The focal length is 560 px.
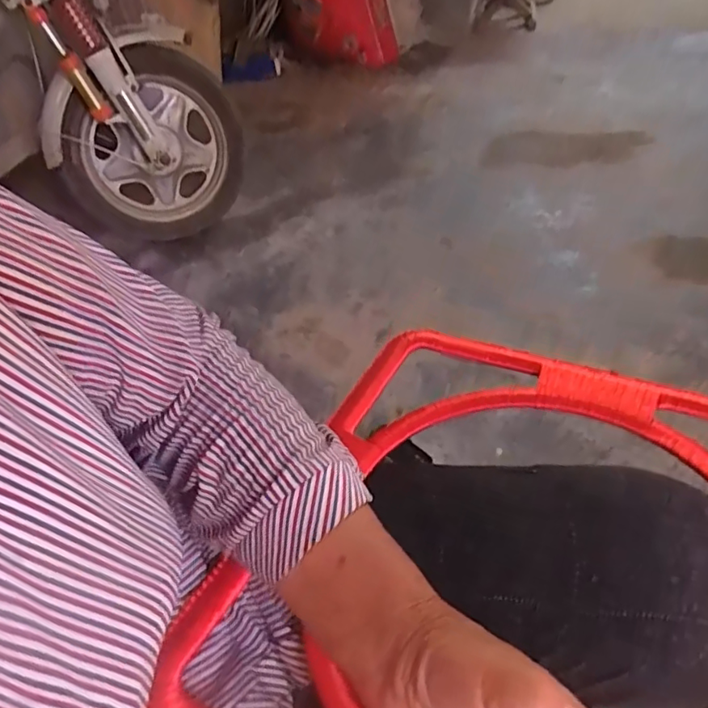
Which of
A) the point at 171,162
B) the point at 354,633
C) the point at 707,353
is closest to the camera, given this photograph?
the point at 354,633

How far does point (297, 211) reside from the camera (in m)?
1.320

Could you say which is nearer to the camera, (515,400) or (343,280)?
(515,400)

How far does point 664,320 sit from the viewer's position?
105.6 centimetres

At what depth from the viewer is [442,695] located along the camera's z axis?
8.93 inches

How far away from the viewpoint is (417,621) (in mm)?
256

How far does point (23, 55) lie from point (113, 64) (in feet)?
1.208

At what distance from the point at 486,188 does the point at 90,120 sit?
2.884ft

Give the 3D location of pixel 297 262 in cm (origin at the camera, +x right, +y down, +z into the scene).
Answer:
(-12.7, -20.5, 125.0)

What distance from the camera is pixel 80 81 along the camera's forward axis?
3.626 ft

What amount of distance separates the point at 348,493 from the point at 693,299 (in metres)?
1.010

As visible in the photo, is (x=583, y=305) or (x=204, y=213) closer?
(x=583, y=305)

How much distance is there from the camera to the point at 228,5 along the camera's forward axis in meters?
2.158

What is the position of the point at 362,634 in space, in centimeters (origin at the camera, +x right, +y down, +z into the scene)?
(0.4, 13.1, 26.2)

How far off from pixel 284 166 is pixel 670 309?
3.299 ft

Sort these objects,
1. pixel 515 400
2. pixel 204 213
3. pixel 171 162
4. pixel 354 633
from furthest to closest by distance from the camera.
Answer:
pixel 204 213 > pixel 171 162 > pixel 515 400 > pixel 354 633

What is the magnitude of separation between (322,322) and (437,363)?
0.240 m

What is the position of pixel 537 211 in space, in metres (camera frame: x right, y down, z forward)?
(0.408, -0.317, 1.241)

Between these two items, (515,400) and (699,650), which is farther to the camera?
(515,400)

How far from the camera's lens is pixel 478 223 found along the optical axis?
1.325m

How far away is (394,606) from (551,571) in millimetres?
90

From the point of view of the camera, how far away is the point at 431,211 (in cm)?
139.4

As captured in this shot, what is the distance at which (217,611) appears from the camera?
314 millimetres
